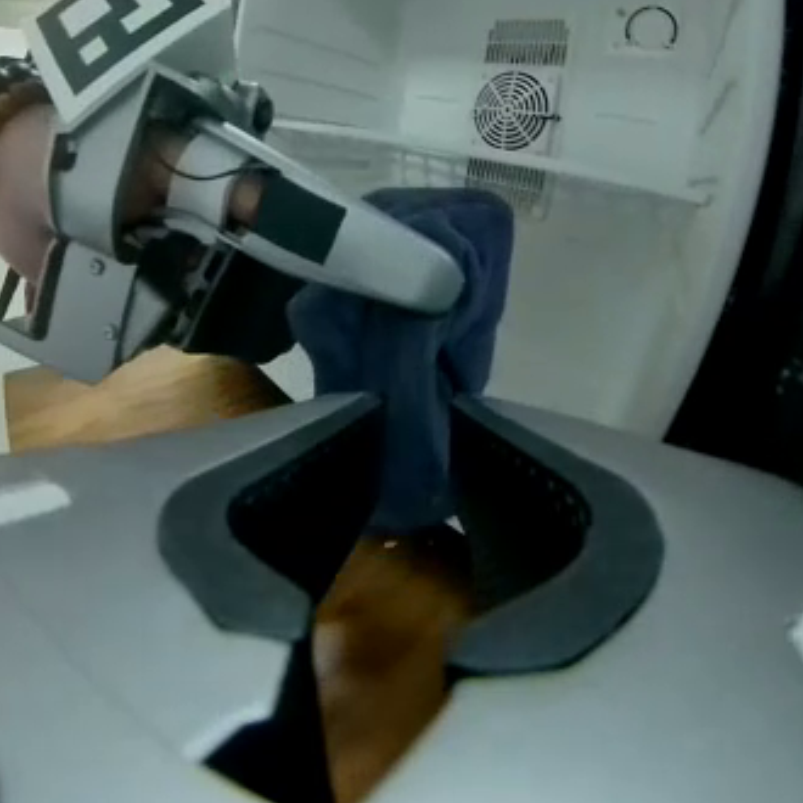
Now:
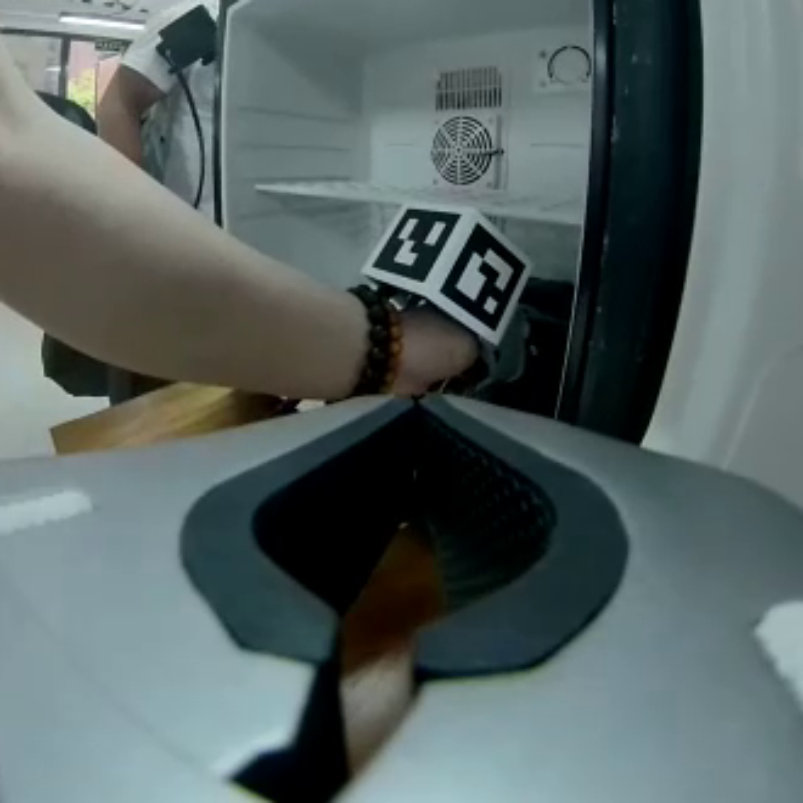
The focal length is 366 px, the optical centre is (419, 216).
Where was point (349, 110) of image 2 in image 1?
[381, 52]
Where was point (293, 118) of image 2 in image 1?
[318, 50]
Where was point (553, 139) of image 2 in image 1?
[620, 110]
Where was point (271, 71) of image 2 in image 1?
out of view
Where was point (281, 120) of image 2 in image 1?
[303, 50]
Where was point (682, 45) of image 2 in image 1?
moved
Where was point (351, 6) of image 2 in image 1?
out of view
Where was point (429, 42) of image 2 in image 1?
out of view
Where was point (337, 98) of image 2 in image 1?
[370, 37]
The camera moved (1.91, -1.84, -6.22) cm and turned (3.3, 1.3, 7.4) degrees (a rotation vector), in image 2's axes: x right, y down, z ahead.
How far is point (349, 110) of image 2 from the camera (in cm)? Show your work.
Match in image 1: (381, 52)
Lens distortion: too large to triangulate
Estimated depth ≈ 50.2 cm
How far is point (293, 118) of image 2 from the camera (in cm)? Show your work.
Match in image 1: (318, 50)
Lens distortion: too large to triangulate
Estimated depth ≈ 43.3 cm
